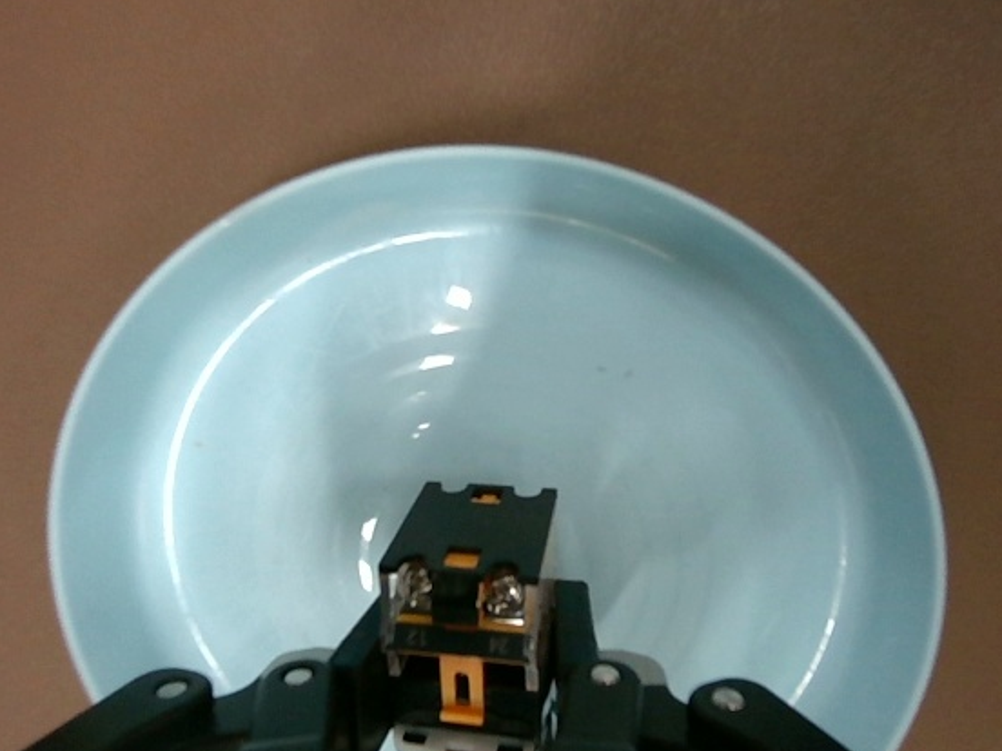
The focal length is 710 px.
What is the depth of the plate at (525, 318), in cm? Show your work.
Real size: about 17.3 cm
Edge pixels: (73, 402), (932, 478)
Size in pixels = sqrt((932 - 73)^2 + (478 - 402)^2) = 862 px
Depth = focal length * real size / size in pixels = 710 * 17.3 / 862 = 14.2 cm
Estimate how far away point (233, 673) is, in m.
0.170
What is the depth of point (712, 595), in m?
0.159
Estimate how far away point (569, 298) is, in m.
0.142
